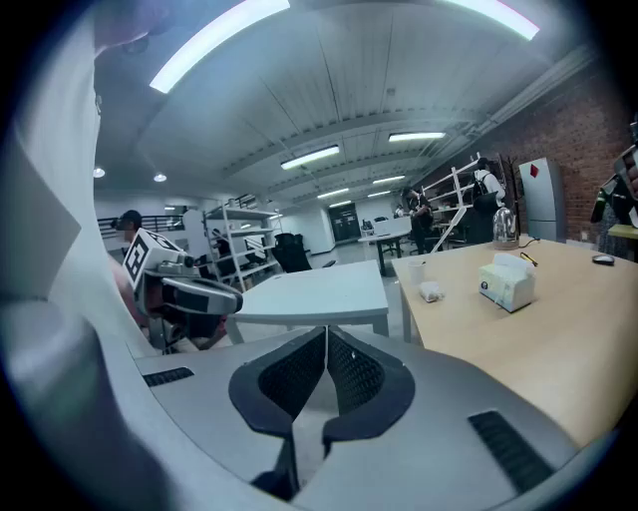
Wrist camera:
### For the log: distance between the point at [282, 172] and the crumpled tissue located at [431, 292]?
435 cm

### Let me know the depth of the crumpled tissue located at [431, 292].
36 cm

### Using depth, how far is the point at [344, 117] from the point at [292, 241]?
237 cm

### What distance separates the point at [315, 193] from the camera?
504 cm

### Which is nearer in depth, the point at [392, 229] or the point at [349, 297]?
the point at [349, 297]

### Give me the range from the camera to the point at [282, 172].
372 cm

